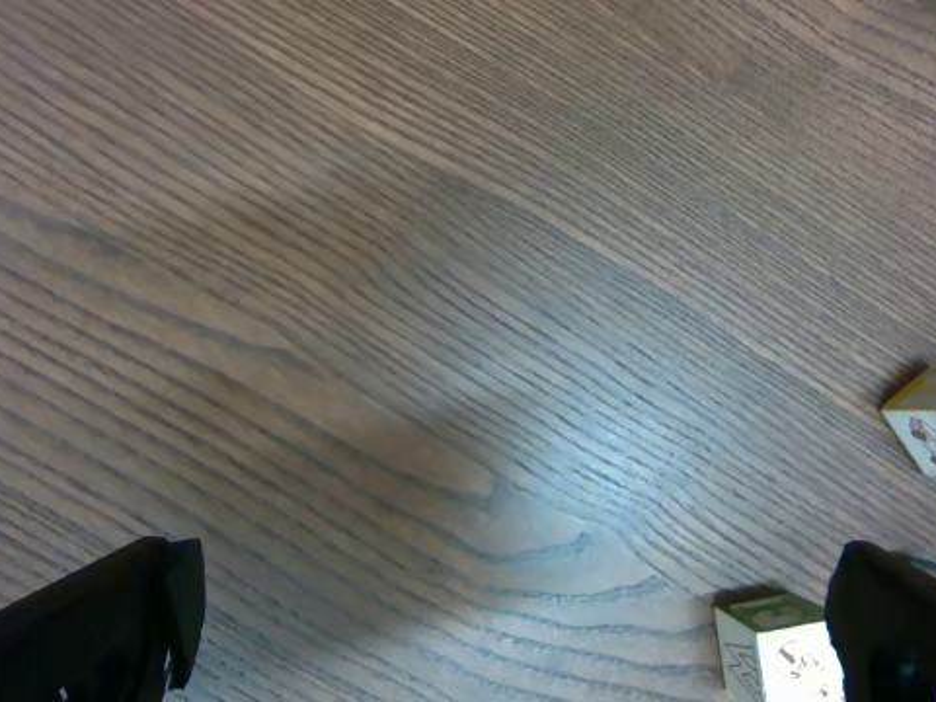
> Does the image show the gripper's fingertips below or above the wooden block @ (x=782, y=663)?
The gripper's fingertips appear above the wooden block @ (x=782, y=663) in the image.
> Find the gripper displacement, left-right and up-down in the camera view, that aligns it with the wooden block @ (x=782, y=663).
The offset is 9.1 cm to the right and 10.1 cm down.
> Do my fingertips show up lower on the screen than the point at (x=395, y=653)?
No.
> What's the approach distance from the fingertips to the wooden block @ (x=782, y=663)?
Roughly 6.3 cm ahead of the tips.
